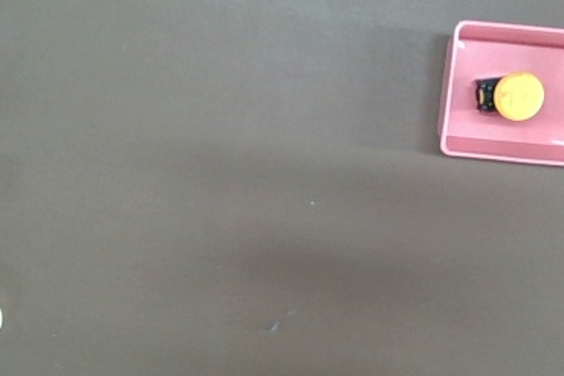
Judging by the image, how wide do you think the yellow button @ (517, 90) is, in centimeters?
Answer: 3.8 cm
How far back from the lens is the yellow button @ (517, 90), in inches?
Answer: 18.4 in
